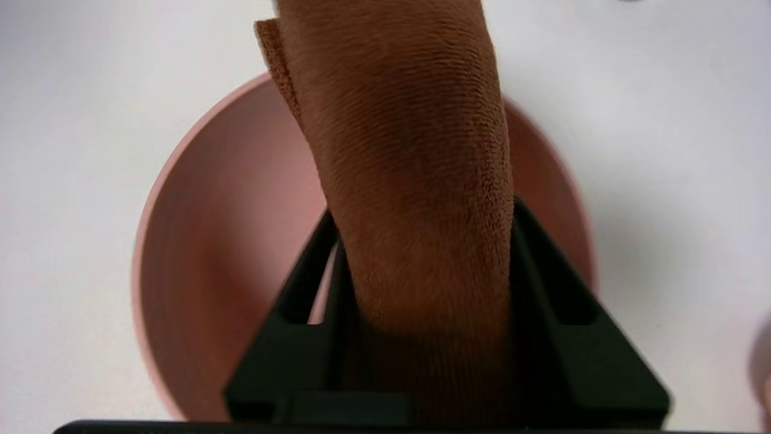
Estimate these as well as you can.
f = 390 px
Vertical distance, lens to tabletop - 20.4 centimeters
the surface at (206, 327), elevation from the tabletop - 5.7 centimeters
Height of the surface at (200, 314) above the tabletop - 5.9 centimeters
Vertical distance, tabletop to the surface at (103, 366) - 0.0 centimeters
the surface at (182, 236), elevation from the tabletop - 6.8 centimeters
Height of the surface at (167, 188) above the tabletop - 8.0 centimeters
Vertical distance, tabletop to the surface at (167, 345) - 7.4 centimeters
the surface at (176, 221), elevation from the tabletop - 7.2 centimeters
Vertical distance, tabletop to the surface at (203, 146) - 7.5 centimeters
